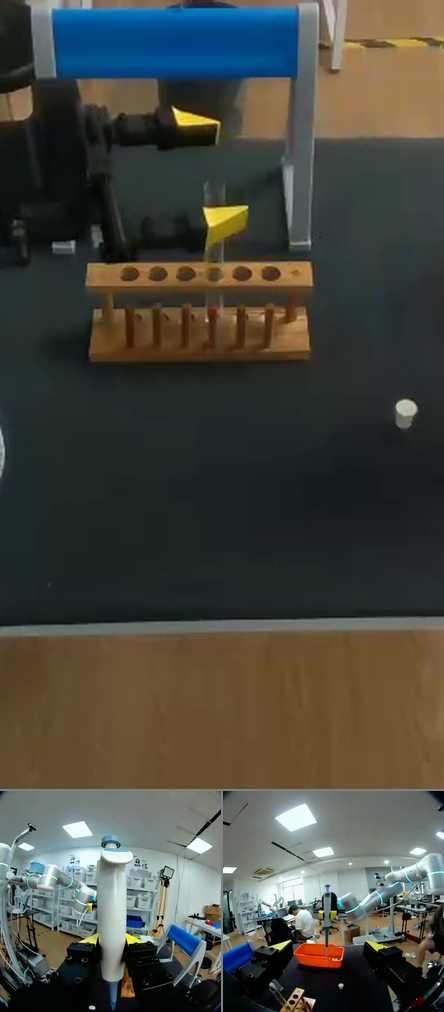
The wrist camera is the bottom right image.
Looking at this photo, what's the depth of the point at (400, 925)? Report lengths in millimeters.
The point at (400, 925) sits about 2639 millimeters away.
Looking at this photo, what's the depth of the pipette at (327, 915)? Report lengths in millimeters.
The pipette at (327, 915) sits about 347 millimeters away.
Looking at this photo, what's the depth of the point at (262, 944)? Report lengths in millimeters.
The point at (262, 944) sits about 2135 millimeters away.
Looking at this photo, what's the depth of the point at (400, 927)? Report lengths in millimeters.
The point at (400, 927) sits about 2500 millimeters away.
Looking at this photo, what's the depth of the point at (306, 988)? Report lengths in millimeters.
The point at (306, 988) sits about 305 millimeters away.
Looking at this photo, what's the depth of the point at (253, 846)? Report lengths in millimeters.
The point at (253, 846) sits about 1454 millimeters away.
